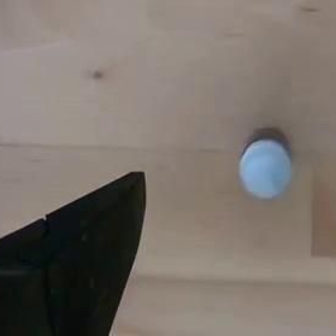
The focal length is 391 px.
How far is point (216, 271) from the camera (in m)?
0.178
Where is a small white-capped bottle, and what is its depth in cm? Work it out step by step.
Pixel: (263, 166)
Edge pixels: (240, 163), (290, 163)
Size in the image = 290 - 240 = 50 px
Real size ≈ 1.7 cm
Distance = focal length × real size / size in the image = 391 × 1.7 / 50 = 13.3 cm
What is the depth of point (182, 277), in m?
0.181
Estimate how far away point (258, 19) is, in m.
0.158
